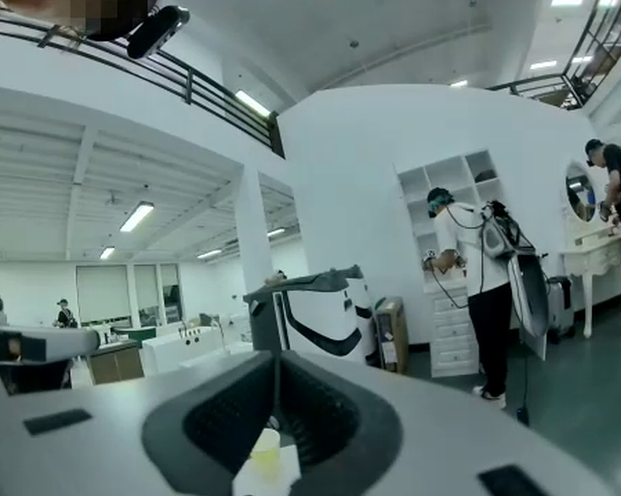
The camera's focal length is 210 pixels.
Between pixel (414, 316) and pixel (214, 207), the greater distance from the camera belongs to pixel (214, 207).
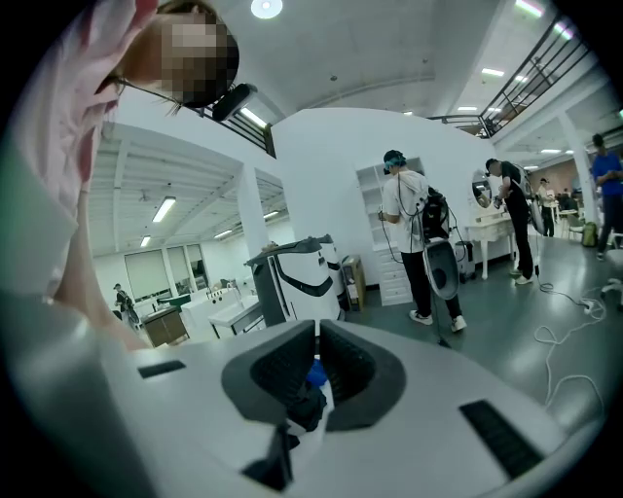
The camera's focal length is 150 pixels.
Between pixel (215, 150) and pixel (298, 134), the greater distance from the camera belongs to pixel (298, 134).
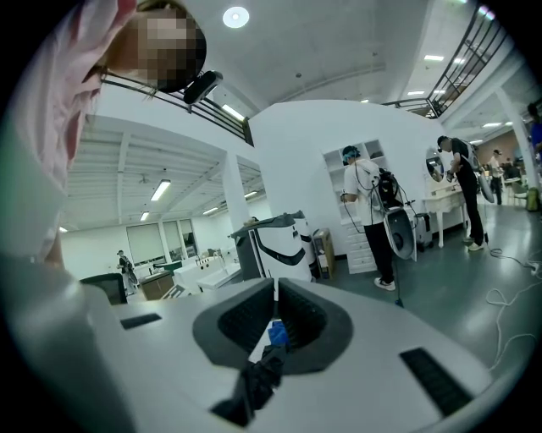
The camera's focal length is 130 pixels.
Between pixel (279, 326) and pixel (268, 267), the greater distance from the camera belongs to pixel (268, 267).
